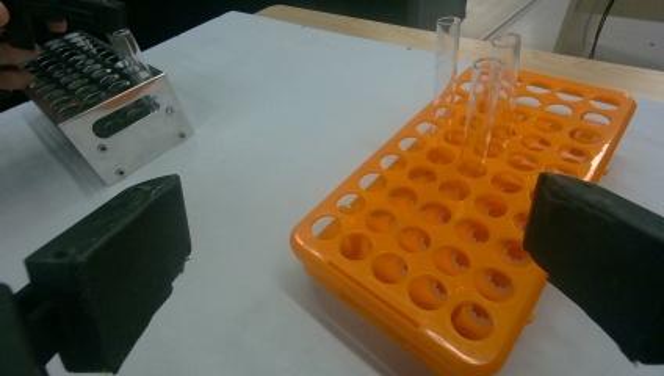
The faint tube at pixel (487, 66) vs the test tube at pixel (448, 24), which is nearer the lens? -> faint tube
